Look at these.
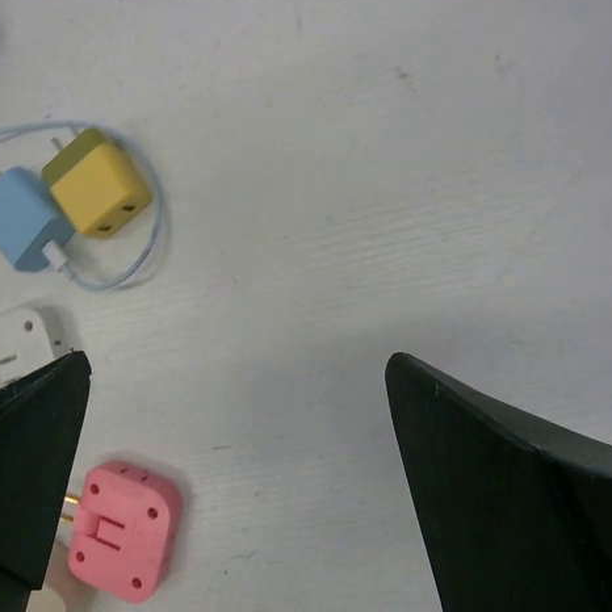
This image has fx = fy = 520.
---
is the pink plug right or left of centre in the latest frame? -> Left
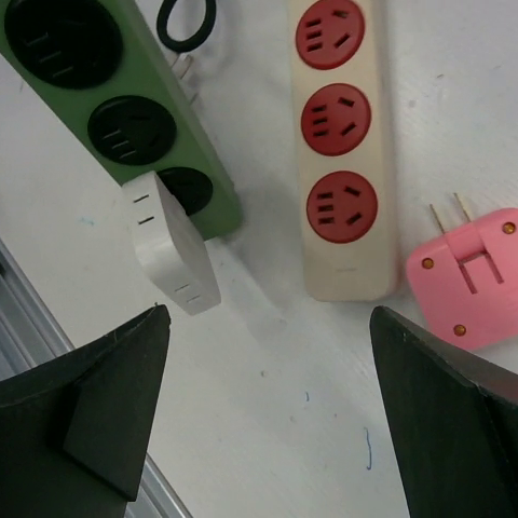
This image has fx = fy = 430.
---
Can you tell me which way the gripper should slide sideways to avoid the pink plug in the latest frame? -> Left
